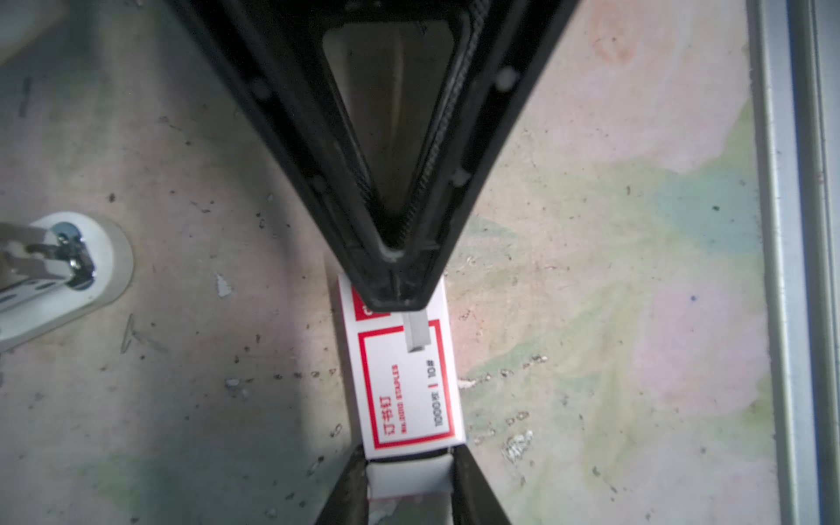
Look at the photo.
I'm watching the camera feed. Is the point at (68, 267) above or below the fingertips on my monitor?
Above.
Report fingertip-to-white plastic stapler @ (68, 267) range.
11.4 cm.
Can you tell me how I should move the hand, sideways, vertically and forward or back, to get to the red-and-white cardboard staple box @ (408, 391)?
Right: 0.1 cm, up: 2.4 cm, forward: 0.2 cm.
